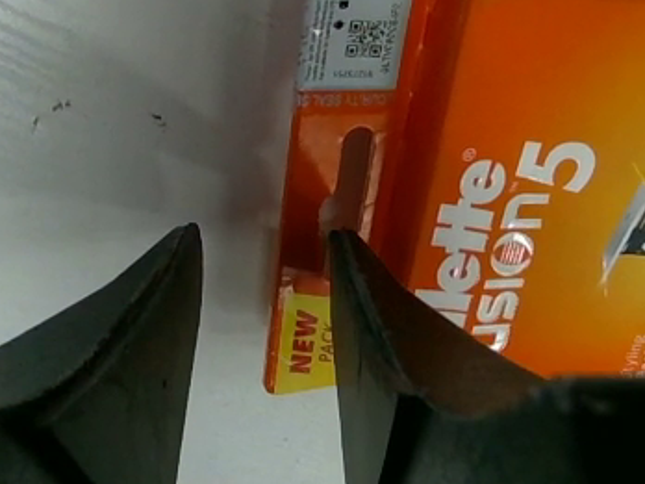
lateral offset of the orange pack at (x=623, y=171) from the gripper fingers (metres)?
0.071 metres to the right

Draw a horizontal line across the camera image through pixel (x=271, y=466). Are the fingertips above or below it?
above

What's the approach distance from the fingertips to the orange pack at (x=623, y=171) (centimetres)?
1.0 centimetres

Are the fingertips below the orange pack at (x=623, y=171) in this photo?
yes

